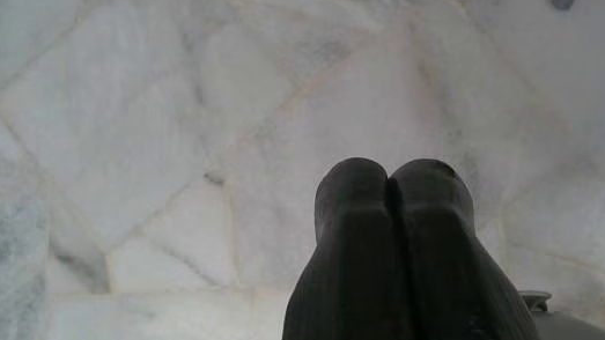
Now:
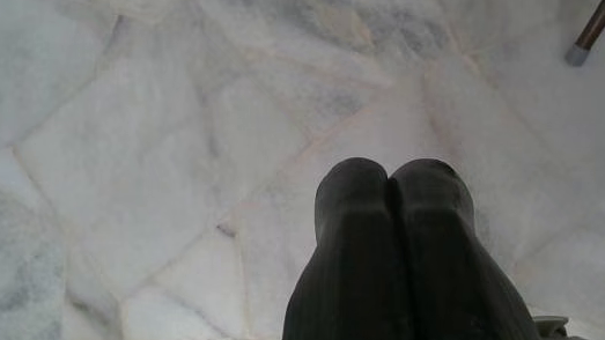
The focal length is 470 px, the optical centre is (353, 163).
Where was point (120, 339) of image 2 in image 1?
[107, 290]
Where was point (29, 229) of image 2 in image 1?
[9, 182]
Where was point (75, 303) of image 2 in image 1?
[59, 256]
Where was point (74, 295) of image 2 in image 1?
[58, 248]
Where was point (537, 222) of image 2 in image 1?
[524, 165]
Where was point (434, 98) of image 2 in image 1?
[423, 44]
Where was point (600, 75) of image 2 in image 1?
[587, 20]
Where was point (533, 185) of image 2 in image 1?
[521, 128]
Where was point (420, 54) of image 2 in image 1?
[409, 0]
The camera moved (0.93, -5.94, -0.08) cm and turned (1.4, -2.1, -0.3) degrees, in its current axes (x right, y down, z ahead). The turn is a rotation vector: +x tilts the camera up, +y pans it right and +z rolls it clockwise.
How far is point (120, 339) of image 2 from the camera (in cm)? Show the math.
Match in image 1: (107, 290)
Lens distortion: small
Without the rotation = (107, 290) rotated by (-1.4, 2.1, 0.3) degrees = (126, 299)
Disparity in y = 299 − 339 = -40 px
Pixels from centre = 299 − 163 = 136 px
Depth = (focal length × move down − pixels from centre × move ahead) ÷ disparity = (470 × (-5.94) − 136 × (-0.08)) ÷ (-40) = (-2791.8 − (-10.88)) ÷ (-40) = -2780.92 ÷ (-40) = 69.5 cm
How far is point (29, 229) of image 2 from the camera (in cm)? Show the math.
Match in image 1: (9, 182)
Lens distortion: small
Without the rotation = (9, 182) rotated by (-1.4, 2.1, 0.3) degrees = (34, 191)
Disparity in y = 191 − 229 = -38 px
Pixels from centre = 191 − 163 = 28 px
Depth = (focal length × move down − pixels from centre × move ahead) ÷ disparity = (470 × (-5.94) − 28 × (-0.08)) ÷ (-38) = (-2791.8 − (-2.24)) ÷ (-38) = -2789.56 ÷ (-38) = 73.4 cm
